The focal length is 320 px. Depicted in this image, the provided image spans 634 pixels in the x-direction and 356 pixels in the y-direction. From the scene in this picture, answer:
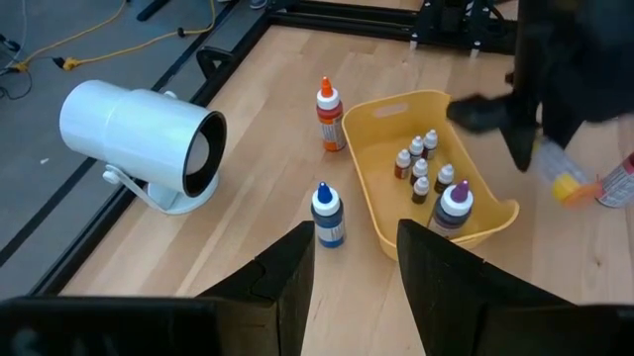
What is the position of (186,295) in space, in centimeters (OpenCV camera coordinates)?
(-15.9, 13.6, 38.1)

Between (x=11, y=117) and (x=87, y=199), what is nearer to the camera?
(x=87, y=199)

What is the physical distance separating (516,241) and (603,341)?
0.393 metres

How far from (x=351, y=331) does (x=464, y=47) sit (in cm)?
50.7

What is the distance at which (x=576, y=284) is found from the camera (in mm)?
340

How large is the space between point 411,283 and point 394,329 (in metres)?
0.286

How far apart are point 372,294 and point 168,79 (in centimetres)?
215.6

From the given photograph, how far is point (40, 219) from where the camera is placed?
5.128 feet

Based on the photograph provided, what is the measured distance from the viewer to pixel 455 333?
0.064 m

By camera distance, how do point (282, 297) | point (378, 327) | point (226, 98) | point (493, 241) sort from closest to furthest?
point (282, 297) < point (378, 327) < point (493, 241) < point (226, 98)

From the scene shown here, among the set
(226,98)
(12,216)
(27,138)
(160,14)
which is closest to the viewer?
(226,98)

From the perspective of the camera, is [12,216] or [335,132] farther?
[12,216]

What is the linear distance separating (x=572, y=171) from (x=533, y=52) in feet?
0.413

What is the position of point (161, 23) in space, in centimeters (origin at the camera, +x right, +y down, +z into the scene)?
(-124.9, -125.0, 251.1)

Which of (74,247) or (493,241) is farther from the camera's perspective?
(74,247)

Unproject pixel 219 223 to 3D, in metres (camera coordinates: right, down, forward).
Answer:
(-0.135, 0.057, 0.430)

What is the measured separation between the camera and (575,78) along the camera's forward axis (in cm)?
26.0

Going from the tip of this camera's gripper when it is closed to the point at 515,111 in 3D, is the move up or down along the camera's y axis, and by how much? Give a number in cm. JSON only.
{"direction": "up", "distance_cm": 8.5}

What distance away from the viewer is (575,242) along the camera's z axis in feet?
1.193

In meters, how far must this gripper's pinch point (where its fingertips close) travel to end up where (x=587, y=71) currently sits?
0.264

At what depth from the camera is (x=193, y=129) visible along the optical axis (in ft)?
1.109

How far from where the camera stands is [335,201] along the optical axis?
0.321 metres

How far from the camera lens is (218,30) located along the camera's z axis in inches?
92.56

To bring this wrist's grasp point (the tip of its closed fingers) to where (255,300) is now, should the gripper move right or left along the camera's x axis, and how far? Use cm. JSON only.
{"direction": "left", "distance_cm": 2.2}

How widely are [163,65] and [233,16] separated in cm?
67.3

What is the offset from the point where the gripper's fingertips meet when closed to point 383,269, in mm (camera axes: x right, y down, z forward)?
(64, 84, 263)

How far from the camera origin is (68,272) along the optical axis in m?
0.404
